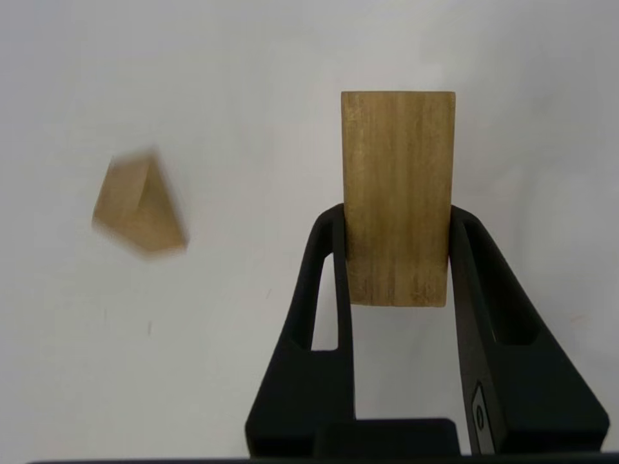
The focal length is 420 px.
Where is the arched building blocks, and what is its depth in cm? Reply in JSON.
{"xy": [398, 193], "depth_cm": 10.9}
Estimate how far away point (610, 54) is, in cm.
15.6
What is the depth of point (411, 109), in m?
0.102
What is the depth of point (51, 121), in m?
0.192
